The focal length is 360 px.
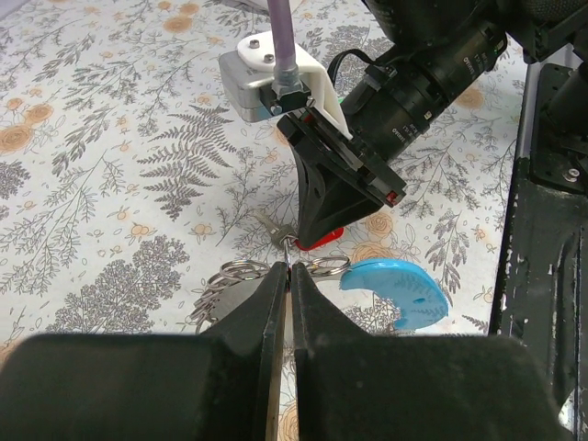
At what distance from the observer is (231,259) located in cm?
32.2

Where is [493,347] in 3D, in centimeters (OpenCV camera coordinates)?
(1.9, 1.2, 3.4)

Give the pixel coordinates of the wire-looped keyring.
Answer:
(329, 266)

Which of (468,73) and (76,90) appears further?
(76,90)

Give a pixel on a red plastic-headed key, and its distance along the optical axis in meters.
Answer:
[323, 241], 0.325 meters

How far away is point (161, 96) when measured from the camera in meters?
0.425

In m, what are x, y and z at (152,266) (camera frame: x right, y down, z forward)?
(-0.128, 0.037, 0.317)

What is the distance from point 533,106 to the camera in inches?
16.66

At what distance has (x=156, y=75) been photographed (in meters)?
0.444

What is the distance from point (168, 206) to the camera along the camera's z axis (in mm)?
349

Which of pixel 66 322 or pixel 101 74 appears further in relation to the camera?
pixel 101 74

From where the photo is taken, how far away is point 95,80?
1.440ft

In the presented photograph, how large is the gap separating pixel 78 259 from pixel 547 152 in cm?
48.0

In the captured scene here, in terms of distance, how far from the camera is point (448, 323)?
0.969 feet

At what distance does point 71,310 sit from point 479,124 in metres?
0.457

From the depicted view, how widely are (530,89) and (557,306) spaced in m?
0.282

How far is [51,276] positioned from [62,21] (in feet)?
1.308

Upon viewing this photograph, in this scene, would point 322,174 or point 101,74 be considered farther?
point 101,74

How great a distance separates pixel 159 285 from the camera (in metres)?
0.309
